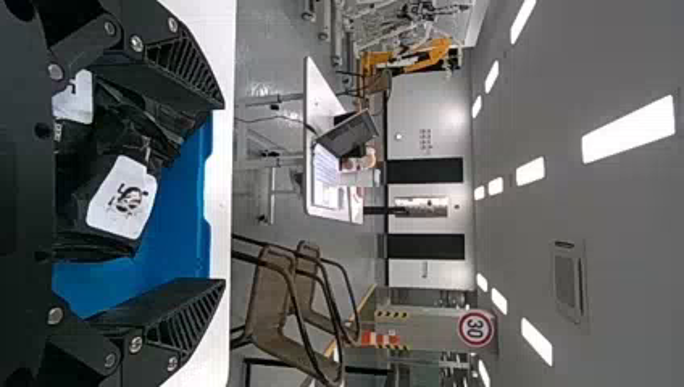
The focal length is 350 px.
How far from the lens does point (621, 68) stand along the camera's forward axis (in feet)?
9.60

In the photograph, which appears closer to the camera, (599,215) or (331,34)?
(599,215)

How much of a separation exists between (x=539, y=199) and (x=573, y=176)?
3.482ft

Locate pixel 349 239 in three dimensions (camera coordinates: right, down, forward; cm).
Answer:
(2.8, 78.7, 579.6)

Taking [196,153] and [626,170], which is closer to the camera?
[196,153]

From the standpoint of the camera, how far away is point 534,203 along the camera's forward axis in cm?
504.4

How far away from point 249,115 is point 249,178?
1.546ft

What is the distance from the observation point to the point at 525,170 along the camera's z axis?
5.37 meters

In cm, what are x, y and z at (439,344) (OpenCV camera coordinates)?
(199.6, 331.2, 756.8)

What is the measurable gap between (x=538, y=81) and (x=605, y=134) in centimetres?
218.0

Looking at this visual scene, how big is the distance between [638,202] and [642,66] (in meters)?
1.04

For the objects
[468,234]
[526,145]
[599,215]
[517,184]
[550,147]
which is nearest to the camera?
[599,215]

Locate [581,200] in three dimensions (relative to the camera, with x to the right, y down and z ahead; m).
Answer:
(2.450, 0.094, 3.641)

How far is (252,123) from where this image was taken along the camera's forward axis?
249.9 cm

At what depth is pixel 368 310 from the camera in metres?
7.60

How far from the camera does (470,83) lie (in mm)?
8250

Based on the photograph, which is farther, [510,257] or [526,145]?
[510,257]

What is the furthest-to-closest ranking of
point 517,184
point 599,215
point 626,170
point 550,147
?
point 517,184 → point 550,147 → point 599,215 → point 626,170

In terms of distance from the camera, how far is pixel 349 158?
68.22 inches

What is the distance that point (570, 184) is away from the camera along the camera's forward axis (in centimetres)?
389.8

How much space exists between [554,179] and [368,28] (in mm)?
3412

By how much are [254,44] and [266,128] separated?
0.61 metres

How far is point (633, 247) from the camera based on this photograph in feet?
9.12
